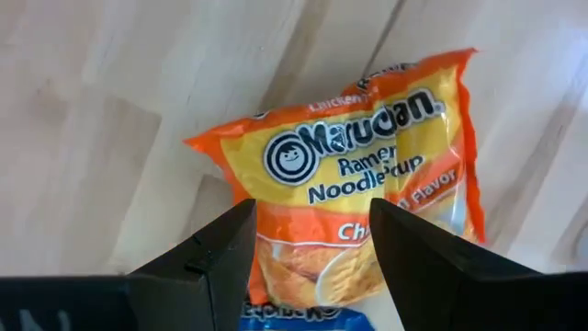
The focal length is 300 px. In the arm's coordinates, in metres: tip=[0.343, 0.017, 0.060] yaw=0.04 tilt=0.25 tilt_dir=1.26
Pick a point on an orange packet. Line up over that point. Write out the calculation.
Orange packet: at (349, 184)
Spot straight below the gripper: (312, 202)
Offset right in the picture ≈ 0.017 m
Offset up in the picture ≈ 0.007 m
Picture right, in the arm's axes = (cos(yaw), sin(yaw)) = (cos(0.04), sin(0.04)) = (0.999, 0.040)
Picture up, in the arm's axes = (-sin(yaw), cos(yaw)) = (-0.040, 0.999)
Move = offset right × picture right + offset up × picture up = 0.017 × (0.999, 0.040) + 0.007 × (-0.040, 0.999) = (0.017, 0.008) m
New position = tip + move = (0.343, 0.017) + (0.017, 0.008) = (0.360, 0.025) m
Distance to move = √(0.017² + 0.008²) = 0.019 m
Lined up to begin with (within 0.02 m)? 0.019 < 0.02, so yes
